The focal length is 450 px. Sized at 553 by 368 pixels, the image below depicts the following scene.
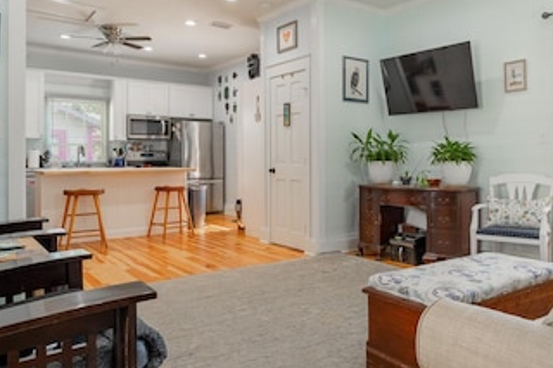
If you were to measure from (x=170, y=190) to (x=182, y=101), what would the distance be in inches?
99.5

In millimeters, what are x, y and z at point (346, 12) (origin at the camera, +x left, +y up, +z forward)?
(-791, 1903, 4834)

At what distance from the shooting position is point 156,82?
797cm

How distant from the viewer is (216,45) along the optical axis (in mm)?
6801

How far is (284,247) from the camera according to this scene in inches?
205

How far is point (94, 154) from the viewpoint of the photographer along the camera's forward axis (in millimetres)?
7860

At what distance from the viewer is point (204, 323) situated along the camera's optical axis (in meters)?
2.80

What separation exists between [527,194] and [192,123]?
549 cm

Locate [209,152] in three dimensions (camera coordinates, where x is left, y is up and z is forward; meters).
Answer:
(1.12, 0.57, 7.94)

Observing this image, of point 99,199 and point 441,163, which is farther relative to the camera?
point 99,199

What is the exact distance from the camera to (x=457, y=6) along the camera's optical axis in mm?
4371

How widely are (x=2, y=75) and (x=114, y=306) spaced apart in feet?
8.56

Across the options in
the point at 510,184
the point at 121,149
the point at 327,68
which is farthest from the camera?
the point at 121,149

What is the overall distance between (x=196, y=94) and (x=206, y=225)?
270 cm

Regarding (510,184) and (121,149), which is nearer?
(510,184)

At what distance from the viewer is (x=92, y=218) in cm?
588

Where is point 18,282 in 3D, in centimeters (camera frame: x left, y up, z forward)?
(101, -38, 188)

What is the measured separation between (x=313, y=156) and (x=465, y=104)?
5.34 ft

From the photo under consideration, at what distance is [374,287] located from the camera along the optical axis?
81.7 inches

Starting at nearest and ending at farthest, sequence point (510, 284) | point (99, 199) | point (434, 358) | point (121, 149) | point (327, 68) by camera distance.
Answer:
point (434, 358) → point (510, 284) → point (327, 68) → point (99, 199) → point (121, 149)

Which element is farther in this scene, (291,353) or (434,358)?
(291,353)

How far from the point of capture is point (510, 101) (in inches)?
156

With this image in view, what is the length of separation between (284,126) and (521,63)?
8.43 ft
